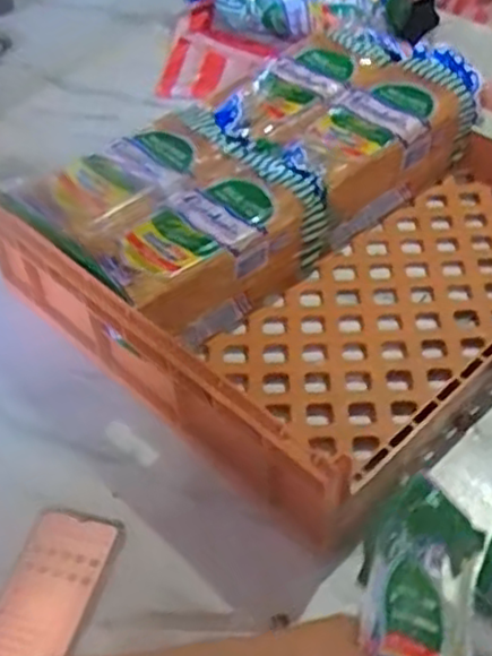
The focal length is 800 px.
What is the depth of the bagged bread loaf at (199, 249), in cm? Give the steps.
Edges: (142, 314), (308, 173)
Real span ≈ 22.5 cm
Apparent span = sqrt((308 - 142)^2 + (314 - 173)^2) = 218 px
Depth = focal length * real span / apparent span = 800 * 22.5 / 218 = 82.6 cm
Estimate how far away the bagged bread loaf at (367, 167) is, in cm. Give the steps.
Edges: (293, 178), (453, 72)
Real span ≈ 22.6 cm
Apparent span = sqrt((453 - 293)^2 + (178 - 72)^2) = 192 px
Depth = focal length * real span / apparent span = 800 * 22.6 / 192 = 94.2 cm
